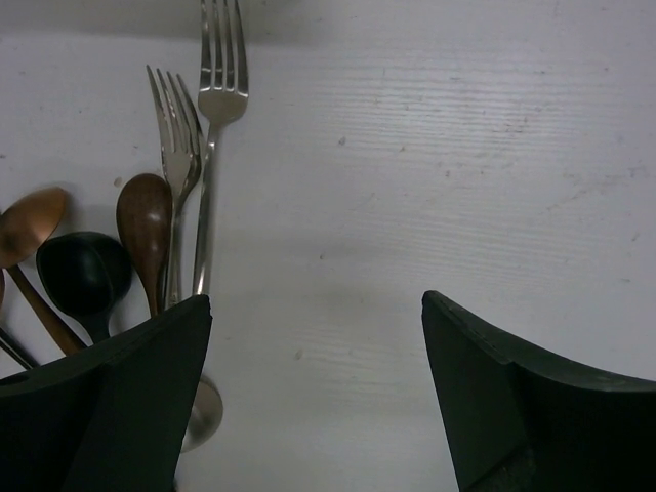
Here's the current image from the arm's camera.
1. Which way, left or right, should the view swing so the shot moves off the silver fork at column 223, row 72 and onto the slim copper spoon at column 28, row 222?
Left
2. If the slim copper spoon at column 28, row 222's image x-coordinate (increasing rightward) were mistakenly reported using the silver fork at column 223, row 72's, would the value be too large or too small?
Too large
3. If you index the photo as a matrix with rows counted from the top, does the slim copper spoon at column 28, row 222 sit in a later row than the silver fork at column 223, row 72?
Yes
